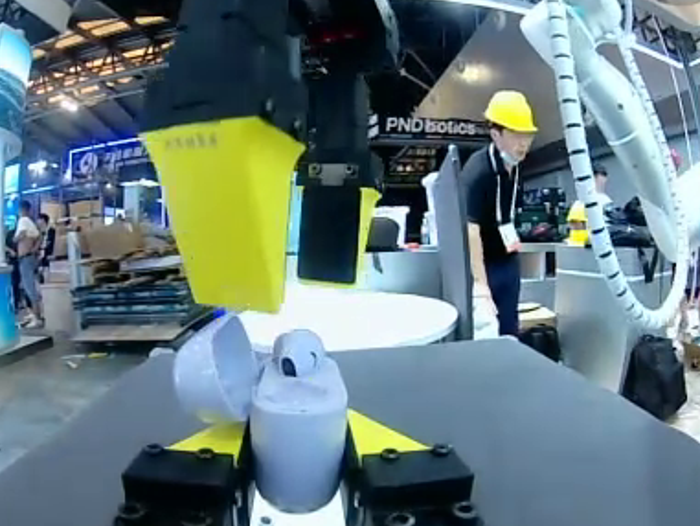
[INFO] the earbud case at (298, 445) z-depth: 8.9 cm.
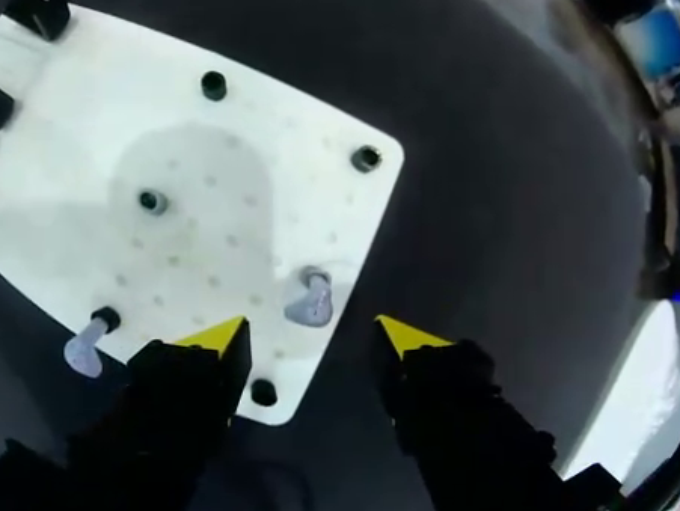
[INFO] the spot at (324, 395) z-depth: 15.6 cm.
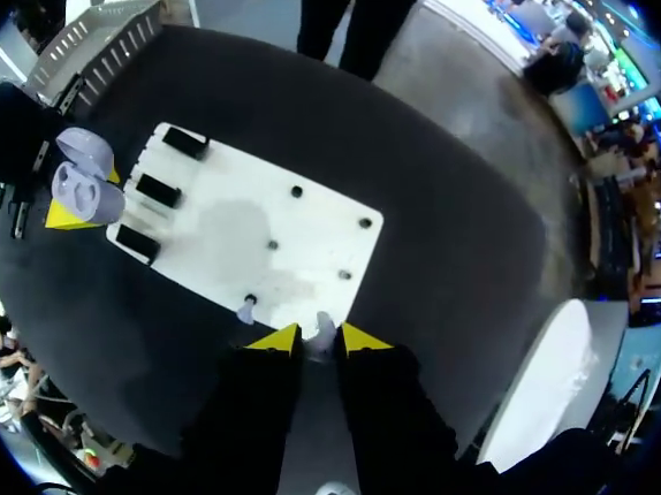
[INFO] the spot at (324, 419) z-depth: 24.5 cm.
